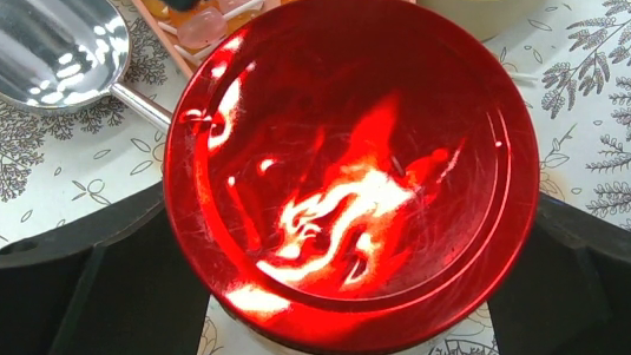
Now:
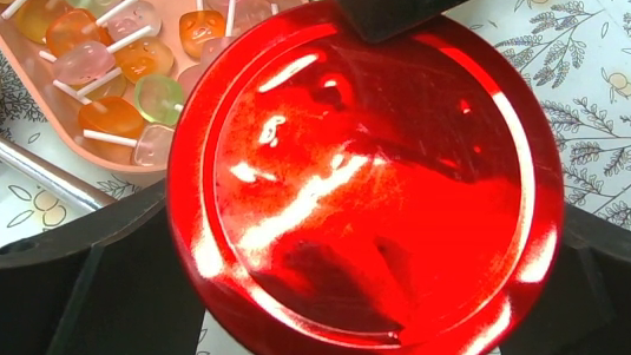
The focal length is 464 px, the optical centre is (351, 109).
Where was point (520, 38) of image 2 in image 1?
[594, 19]
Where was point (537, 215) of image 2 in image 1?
moved
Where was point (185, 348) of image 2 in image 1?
on the gripper
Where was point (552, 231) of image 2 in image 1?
moved
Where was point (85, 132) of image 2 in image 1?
hidden
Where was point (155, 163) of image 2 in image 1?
hidden
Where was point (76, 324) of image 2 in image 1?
on the gripper
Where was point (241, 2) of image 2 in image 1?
out of view
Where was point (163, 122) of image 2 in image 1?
hidden
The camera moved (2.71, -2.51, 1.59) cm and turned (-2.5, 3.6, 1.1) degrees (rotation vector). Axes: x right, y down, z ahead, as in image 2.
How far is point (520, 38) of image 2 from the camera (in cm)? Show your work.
In image 1: (594, 19)
Lens distortion: small
Without the rotation = (594, 19) rotated by (2.5, -3.6, -1.1) degrees = (558, -3)
Disparity in y = -3 − 38 = -41 px
Pixels from centre = -3 − 109 = -112 px
Depth = (focal length × move down − pixels from centre × move ahead) ÷ disparity = (464 × (-2.51) − (-112) × 1.59) ÷ (-41) = (-1164.64 − (-178.08)) ÷ (-41) = -986.56 ÷ (-41) = 24.1 cm
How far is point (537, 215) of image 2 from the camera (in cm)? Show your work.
In image 1: it moved, so can't triangulate
Depth ≈ 7.2 cm
